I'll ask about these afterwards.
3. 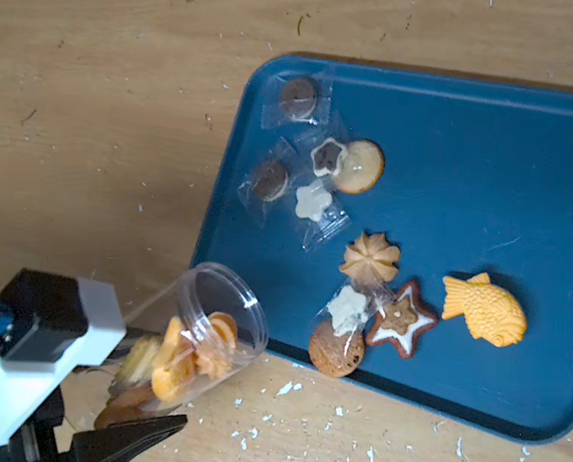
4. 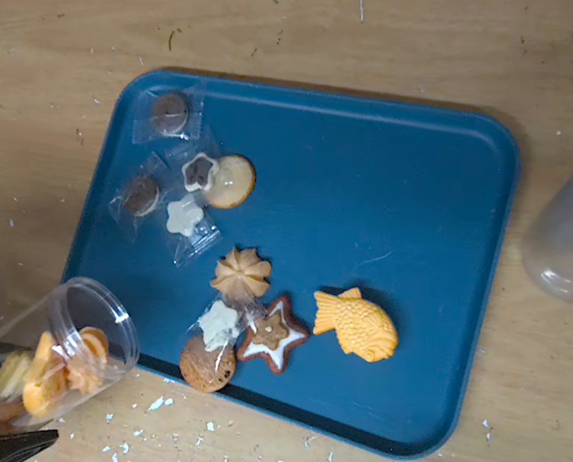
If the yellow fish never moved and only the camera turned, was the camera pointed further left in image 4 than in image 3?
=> no
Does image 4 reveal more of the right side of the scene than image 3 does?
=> yes
